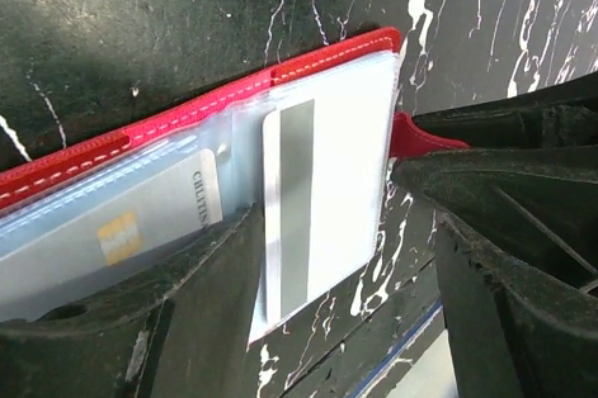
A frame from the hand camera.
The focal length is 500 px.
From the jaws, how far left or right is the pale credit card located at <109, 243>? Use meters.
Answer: left by 0.050
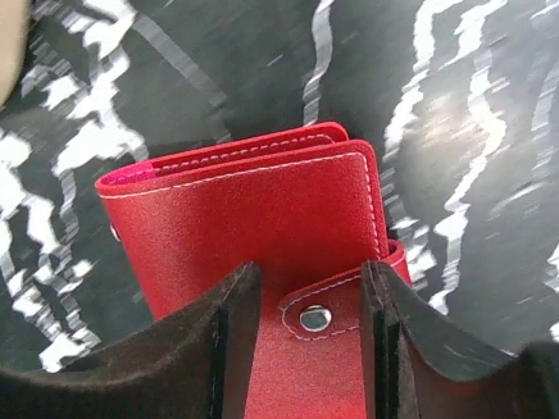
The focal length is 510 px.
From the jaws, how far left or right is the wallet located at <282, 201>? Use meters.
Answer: left by 0.007
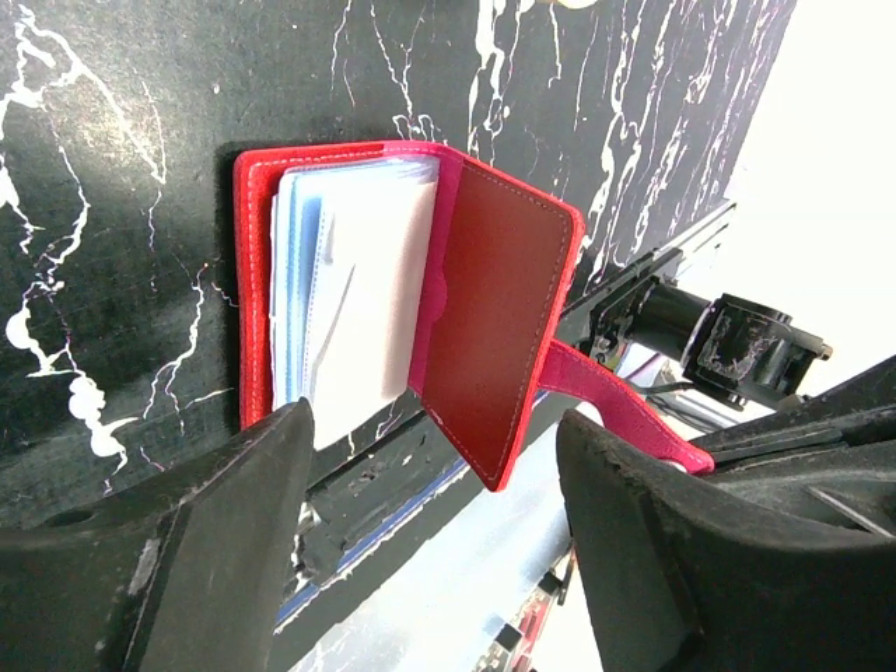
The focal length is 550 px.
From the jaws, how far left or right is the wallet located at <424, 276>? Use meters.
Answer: left by 0.004
